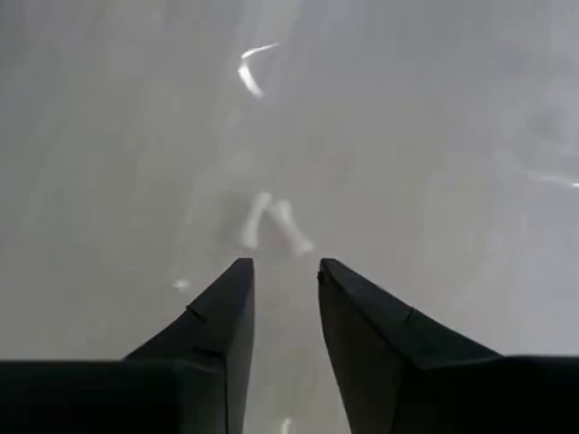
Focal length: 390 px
Prompt: Which of these is closer to the viewer: the spot at pixel (536, 133) or the spot at pixel (117, 84)?
Response: the spot at pixel (117, 84)

Prompt: Which of these is closer to the viewer: the spot at pixel (507, 189) or the spot at pixel (187, 157)?
Response: the spot at pixel (187, 157)

Prompt: Which of these is closer to the viewer: the spot at pixel (397, 98) or the spot at pixel (527, 27)?
Response: the spot at pixel (397, 98)

